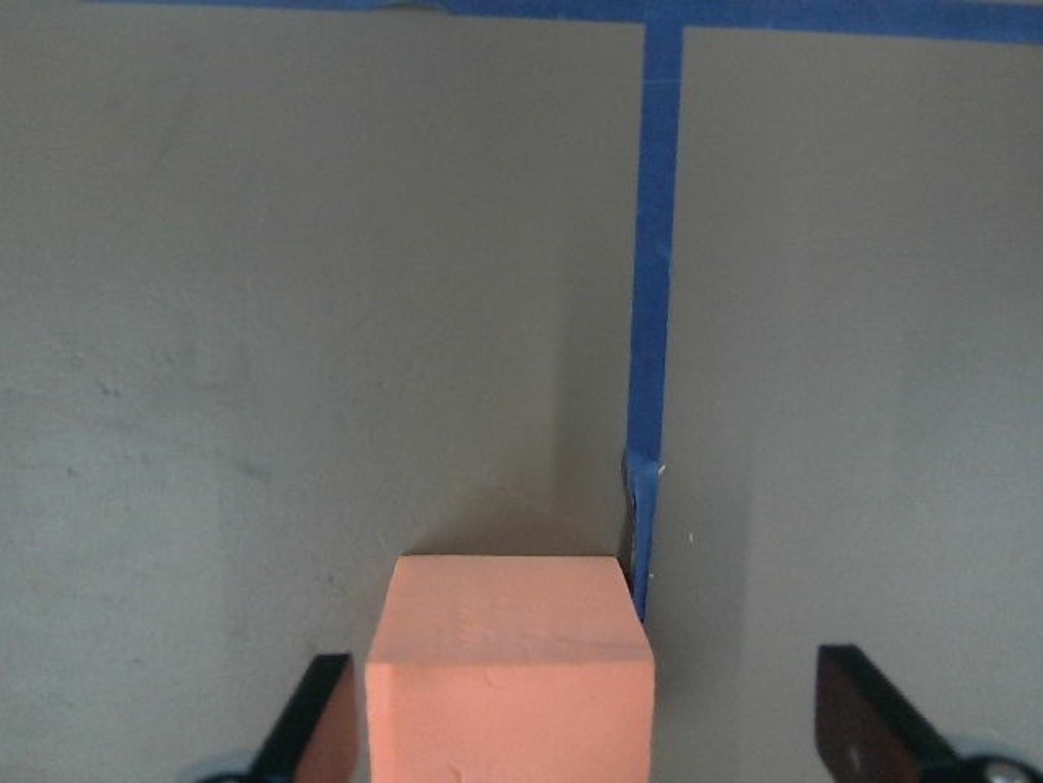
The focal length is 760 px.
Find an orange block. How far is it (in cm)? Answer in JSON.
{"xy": [509, 674], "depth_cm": 15.3}
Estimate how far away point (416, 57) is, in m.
0.189
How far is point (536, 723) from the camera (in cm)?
15.5
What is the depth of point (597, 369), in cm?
20.4
